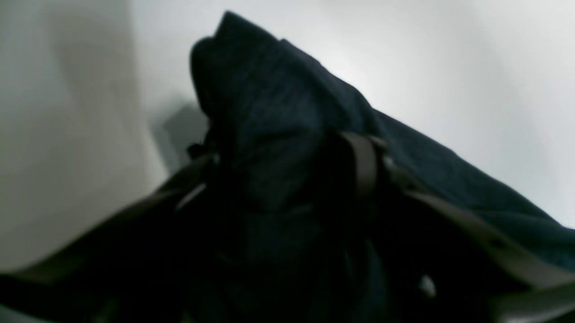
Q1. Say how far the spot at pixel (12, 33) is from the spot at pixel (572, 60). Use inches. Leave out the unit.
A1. 13.6

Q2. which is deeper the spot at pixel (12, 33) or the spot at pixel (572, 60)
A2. spot at pixel (572, 60)

